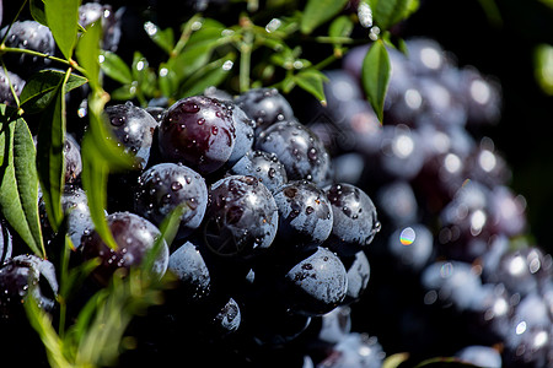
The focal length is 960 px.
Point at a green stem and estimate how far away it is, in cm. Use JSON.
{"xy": [245, 60], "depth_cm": 30.9}
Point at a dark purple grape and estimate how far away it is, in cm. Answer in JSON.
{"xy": [127, 249], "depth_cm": 24.0}
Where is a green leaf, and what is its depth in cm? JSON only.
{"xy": [53, 156], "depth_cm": 22.5}
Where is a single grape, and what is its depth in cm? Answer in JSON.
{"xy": [198, 133], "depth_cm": 25.0}
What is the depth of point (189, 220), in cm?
24.5
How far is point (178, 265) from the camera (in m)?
0.248
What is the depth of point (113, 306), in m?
0.234
